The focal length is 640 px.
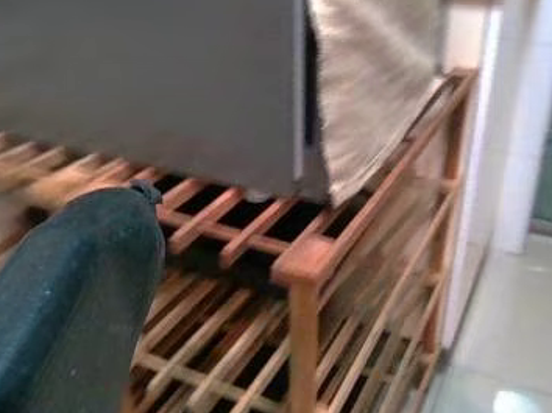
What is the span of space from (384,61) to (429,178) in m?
0.450

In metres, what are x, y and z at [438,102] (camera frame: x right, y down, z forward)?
(0.204, -0.131, 0.785)

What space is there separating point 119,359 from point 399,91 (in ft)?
1.709

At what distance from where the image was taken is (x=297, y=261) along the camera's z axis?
0.529 meters

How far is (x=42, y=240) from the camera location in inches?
3.17

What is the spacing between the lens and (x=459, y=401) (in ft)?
3.811

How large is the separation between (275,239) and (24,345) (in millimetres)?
520

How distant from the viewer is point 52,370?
0.211 feet

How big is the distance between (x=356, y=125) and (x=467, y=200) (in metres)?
0.520

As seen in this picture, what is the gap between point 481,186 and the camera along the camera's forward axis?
1.032 m

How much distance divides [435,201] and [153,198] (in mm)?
887

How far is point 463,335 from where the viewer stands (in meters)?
1.308

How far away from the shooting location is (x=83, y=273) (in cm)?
7.1

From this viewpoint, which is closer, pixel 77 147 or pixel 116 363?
pixel 116 363

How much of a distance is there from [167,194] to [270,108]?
0.127 metres

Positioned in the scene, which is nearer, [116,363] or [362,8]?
[116,363]

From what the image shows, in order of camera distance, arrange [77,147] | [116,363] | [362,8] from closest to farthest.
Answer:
1. [116,363]
2. [362,8]
3. [77,147]

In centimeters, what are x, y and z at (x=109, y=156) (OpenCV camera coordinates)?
(-17.6, -5.3, 68.3)

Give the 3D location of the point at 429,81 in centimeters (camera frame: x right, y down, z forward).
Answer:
(15.8, -12.9, 64.5)

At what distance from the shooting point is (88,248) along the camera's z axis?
0.075 meters

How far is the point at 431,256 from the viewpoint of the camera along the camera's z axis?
1.028 m

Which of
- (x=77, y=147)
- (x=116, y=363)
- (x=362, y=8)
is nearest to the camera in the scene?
(x=116, y=363)
